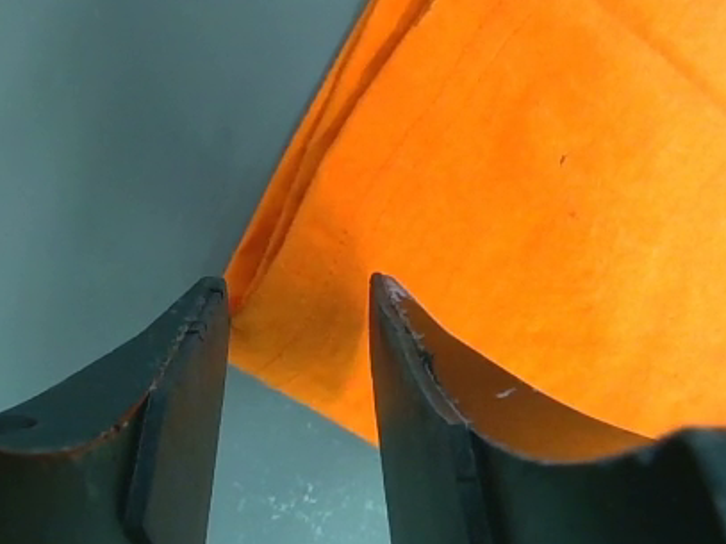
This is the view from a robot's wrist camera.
(1) How distant is the orange fabric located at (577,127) from the gripper fingertips? Measure in centimetres. Digits only.
Solution: 8.2
